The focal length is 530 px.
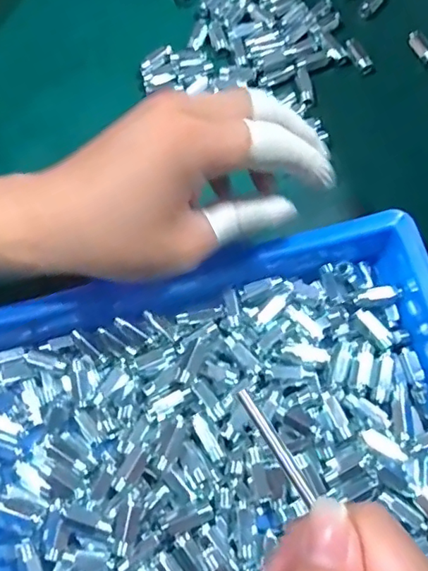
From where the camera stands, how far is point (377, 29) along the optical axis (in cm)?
40.8

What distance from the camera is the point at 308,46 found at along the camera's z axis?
1.311 ft

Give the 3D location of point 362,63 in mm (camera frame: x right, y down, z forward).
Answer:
(112, -167, 394)

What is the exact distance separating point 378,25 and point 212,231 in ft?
0.888

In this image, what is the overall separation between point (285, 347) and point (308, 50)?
0.770 feet

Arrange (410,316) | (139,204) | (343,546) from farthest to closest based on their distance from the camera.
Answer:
(410,316)
(139,204)
(343,546)

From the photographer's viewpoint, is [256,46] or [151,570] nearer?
[151,570]

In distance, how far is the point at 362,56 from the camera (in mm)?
397

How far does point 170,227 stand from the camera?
0.237m

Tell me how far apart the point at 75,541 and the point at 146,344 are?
0.110 m

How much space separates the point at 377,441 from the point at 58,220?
8.06 inches

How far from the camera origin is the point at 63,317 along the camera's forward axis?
0.317m

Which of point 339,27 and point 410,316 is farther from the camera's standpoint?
point 339,27

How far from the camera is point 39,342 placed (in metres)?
0.321

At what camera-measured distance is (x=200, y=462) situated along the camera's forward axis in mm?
290

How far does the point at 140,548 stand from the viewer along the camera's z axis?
0.273 m

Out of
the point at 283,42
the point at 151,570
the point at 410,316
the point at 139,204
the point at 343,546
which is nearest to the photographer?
the point at 343,546

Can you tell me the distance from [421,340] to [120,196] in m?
0.199

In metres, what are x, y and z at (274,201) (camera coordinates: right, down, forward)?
(0.031, -0.042, 0.264)

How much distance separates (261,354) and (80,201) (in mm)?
139

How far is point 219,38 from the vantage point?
40.5 centimetres

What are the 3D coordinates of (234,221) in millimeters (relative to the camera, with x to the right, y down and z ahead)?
(10, -31, 259)

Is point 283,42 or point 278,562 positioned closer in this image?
point 278,562
